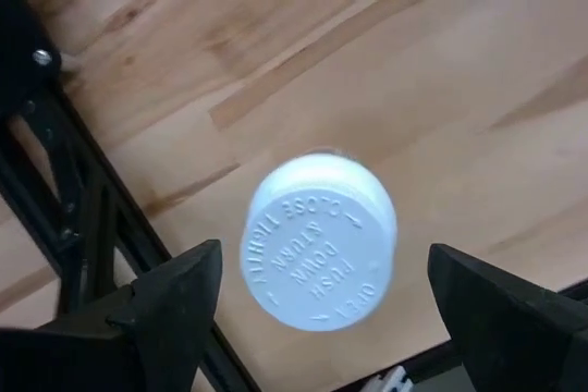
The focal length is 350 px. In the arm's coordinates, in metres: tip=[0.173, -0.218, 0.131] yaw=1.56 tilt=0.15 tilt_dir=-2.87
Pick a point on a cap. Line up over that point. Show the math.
Cap: pixel (321, 230)
Where the gripper would land: (330, 255)
Offset right in the image ≈ -0.003 m
Offset up in the image ≈ 0.008 m
Image right, in the arm's axes = (cos(yaw), sin(yaw)) = (cos(1.56), sin(1.56)) = (0.011, 1.000)
Image up, in the arm's axes = (-sin(yaw), cos(yaw)) = (-1.000, 0.011)
Move = offset right * image right + offset up * image up = -0.003 * (0.011, 1.000) + 0.008 * (-1.000, 0.011) = (-0.008, -0.003) m
New position = tip + move = (0.173, -0.218) + (-0.008, -0.003) = (0.165, -0.221) m
Length of the move = sqrt((-0.008)^2 + (-0.003)^2) = 0.009 m
Lined up before moving (within 0.02 m)? 0.009 < 0.02, so yes
